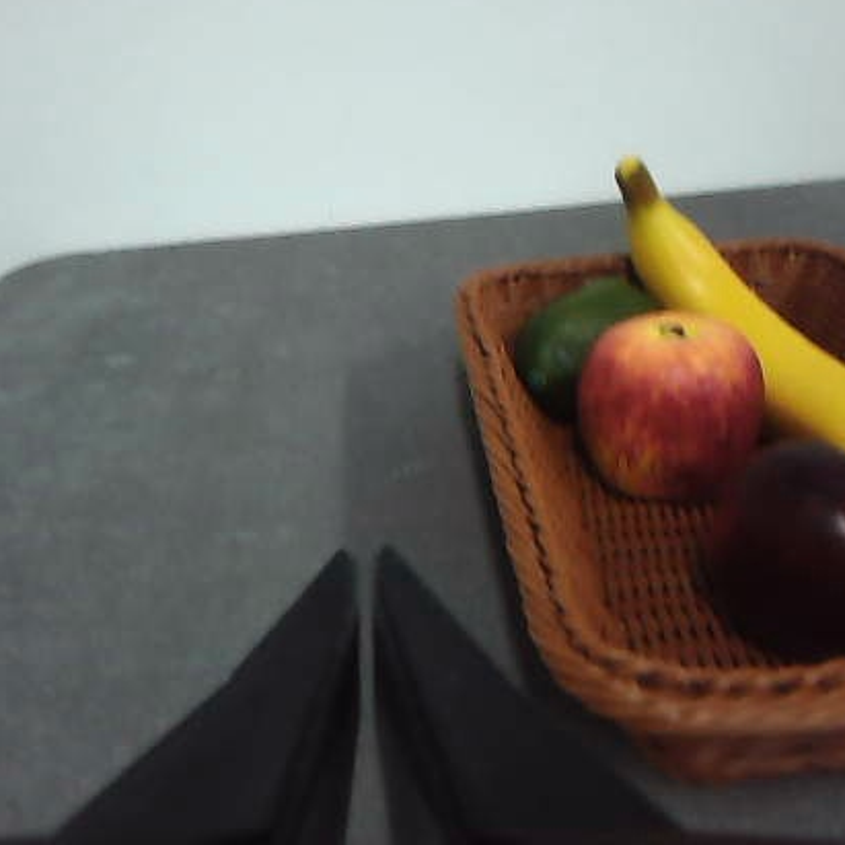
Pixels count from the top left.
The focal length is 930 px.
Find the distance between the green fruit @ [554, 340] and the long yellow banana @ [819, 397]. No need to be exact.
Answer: Roughly 11 centimeters
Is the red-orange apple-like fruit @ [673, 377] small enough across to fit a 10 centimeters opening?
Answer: Yes
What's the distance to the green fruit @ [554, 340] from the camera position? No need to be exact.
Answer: Roughly 41 centimeters
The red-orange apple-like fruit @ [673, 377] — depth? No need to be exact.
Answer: Roughly 34 centimeters
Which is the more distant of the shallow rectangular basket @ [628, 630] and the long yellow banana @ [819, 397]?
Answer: The long yellow banana
